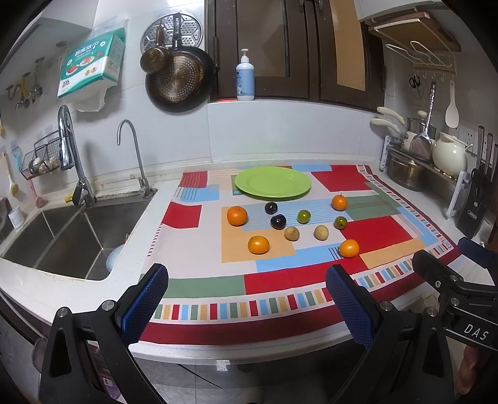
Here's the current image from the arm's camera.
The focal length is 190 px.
[request] Is the soap bottle at (244, 73) or the orange at (236, 215) the nearer one?
[reply] orange
[request] How wide is the orange at (236, 215), for grasping purposes in cm? Leave out the unit.
[reply] 4
[request] Tell me how far into the scene the green plate at (260, 181) sits, measured from the camera. I need it in cm. Leave out the unit.
[reply] 57
